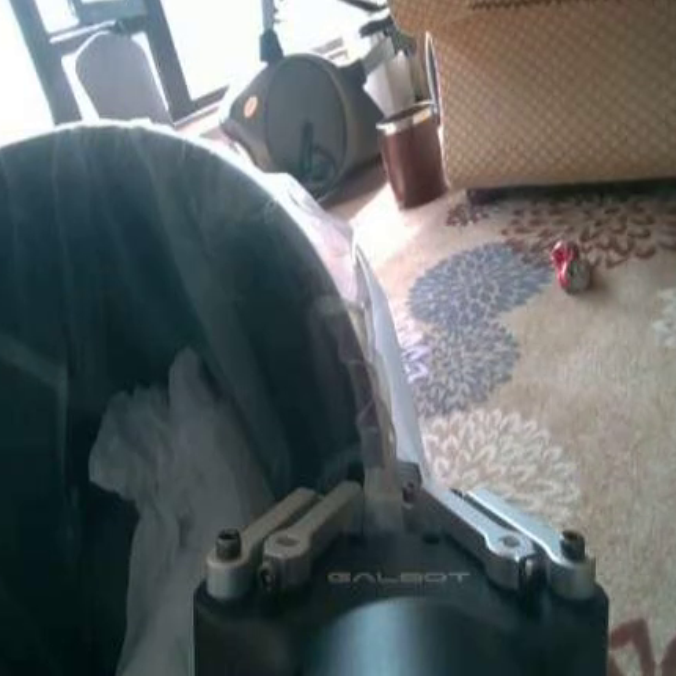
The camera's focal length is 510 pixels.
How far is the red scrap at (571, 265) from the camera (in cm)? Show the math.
Real size ≈ 10.7 cm
Opposite edges: (564, 241), (580, 291)
Size in pixels = √((580 - 564)² + (291 - 241)²) = 52 px
Depth = focal length × real size / size in pixels = 510 × 10.7 / 52 = 104.9 cm
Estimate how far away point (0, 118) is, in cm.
242.1
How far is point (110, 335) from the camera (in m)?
0.22
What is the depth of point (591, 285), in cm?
106.0
